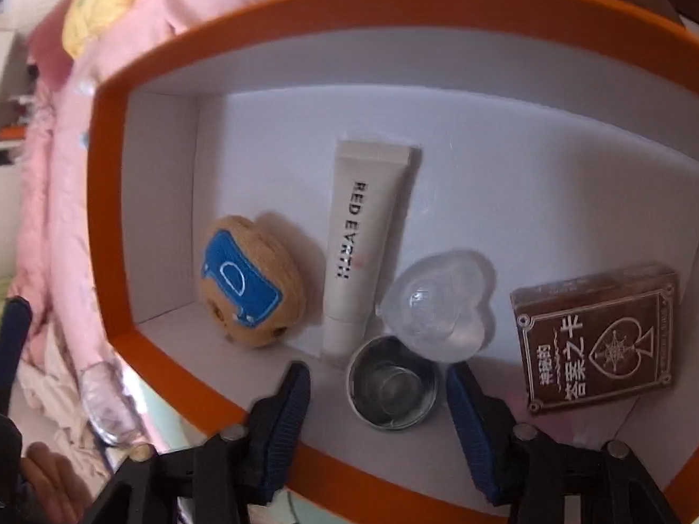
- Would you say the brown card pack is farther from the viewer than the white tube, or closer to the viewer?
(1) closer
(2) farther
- 1
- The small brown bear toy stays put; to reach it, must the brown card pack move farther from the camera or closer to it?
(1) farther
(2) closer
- 1
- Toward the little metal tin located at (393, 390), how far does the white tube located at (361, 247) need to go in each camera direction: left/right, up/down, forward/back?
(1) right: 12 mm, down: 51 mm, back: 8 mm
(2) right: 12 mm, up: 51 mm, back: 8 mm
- 1
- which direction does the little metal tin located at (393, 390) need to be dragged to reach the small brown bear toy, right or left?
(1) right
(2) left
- 2
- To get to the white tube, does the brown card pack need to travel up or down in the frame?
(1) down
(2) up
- 2
